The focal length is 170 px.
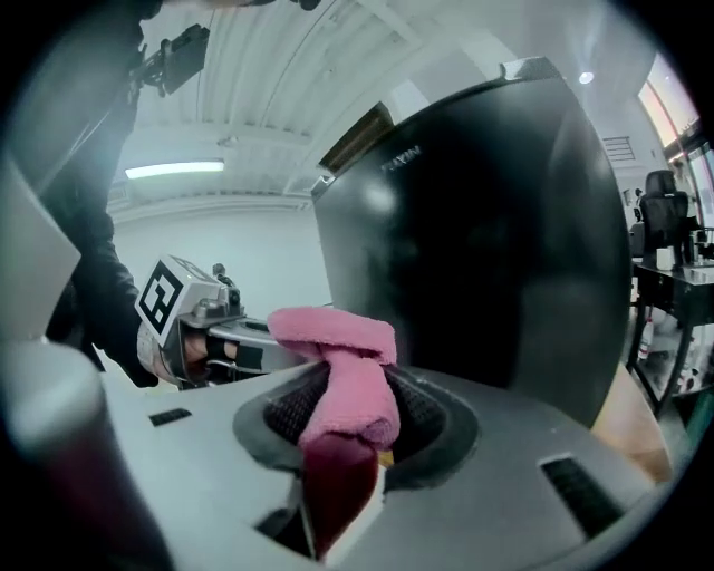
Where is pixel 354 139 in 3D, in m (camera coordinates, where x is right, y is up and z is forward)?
(0.004, 1.890, 1.859)

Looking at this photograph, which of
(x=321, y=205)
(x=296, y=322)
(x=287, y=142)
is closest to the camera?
(x=296, y=322)

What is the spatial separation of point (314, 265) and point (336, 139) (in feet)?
8.362

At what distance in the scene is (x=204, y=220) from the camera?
231.7 centimetres

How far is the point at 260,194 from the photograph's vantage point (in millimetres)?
2867

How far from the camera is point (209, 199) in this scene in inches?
82.02

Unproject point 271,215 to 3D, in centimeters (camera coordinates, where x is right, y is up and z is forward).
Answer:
(-169.2, 135.3, 314.1)

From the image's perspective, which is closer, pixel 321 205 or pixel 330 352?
pixel 330 352

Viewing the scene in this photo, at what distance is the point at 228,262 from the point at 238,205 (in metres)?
1.050

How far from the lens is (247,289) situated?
280.8cm

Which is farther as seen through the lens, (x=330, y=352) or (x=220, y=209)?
(x=220, y=209)

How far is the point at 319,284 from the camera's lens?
12.498 feet

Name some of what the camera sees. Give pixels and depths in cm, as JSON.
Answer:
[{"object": "cloth", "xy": [336, 334], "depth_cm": 9.5}]

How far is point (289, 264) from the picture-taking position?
3.373 meters

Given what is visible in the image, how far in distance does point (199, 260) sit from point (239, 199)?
4.152 ft

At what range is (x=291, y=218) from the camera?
343.0 centimetres

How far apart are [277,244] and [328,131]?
2.312m

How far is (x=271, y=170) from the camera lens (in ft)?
7.657
